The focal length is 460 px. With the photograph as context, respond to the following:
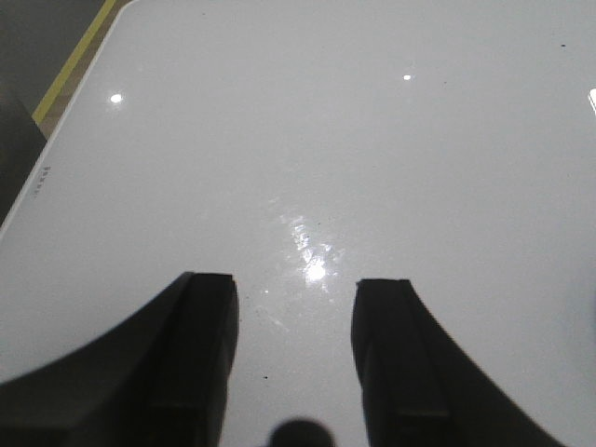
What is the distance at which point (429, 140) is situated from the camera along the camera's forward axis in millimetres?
499

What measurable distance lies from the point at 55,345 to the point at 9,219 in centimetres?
17.1

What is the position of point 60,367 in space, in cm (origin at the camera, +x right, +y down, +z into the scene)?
(-3.8, 2.6, 7.4)

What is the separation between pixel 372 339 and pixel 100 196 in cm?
46.1

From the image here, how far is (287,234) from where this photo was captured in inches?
17.24

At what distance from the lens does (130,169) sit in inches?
20.17

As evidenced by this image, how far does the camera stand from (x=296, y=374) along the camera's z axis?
0.353 m

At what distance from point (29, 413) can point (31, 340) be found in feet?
1.289

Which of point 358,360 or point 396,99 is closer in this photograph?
point 358,360

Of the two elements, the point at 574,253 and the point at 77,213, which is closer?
the point at 574,253

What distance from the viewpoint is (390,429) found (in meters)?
0.076

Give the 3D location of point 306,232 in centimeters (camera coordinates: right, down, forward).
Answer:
(0.8, 2.8, 43.7)

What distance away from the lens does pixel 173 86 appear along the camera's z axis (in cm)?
60.3

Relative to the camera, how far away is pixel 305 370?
13.98 inches

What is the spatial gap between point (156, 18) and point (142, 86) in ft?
0.565

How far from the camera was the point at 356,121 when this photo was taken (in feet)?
1.731

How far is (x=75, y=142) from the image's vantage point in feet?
1.806

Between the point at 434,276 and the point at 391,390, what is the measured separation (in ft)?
1.097

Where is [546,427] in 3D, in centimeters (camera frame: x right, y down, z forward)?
(17.0, 15.4, 31.5)

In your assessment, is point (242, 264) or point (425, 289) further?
point (242, 264)

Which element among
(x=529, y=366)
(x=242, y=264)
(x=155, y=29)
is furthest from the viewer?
(x=155, y=29)

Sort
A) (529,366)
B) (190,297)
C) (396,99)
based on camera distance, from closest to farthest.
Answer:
(190,297), (529,366), (396,99)

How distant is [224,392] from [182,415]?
2.4 centimetres
